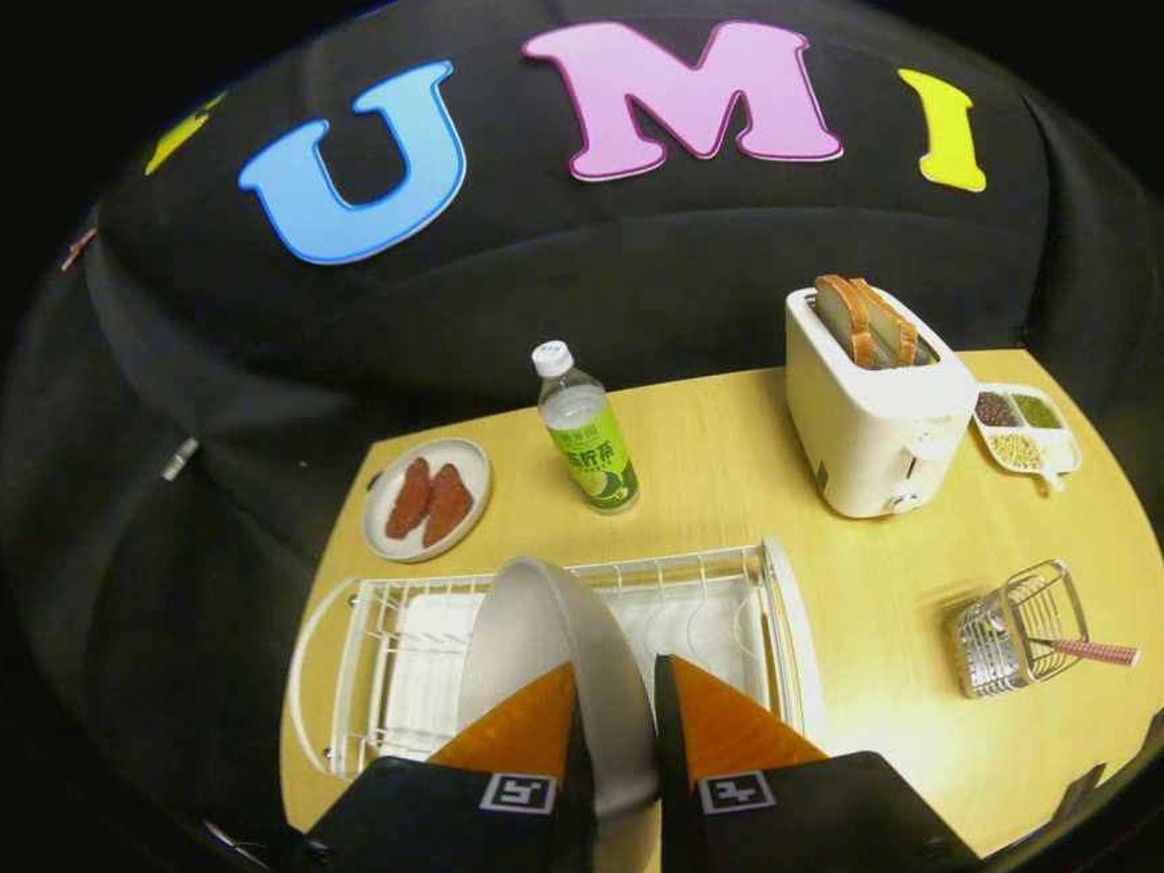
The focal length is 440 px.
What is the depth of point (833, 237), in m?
0.461
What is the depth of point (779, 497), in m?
0.439
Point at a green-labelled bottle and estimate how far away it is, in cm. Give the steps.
Pixel: (587, 431)
Edge pixels: (552, 442), (613, 411)
Span in pixels = √((613 − 552)² + (442 − 411)²) = 68 px
Physical span ≈ 6.0 cm
Distance from the camera = focal length × physical span / span in pixels = 440 × 6.0 / 68 = 38.8 cm
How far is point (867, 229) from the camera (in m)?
0.446
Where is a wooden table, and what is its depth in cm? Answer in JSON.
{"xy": [890, 685], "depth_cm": 29.2}
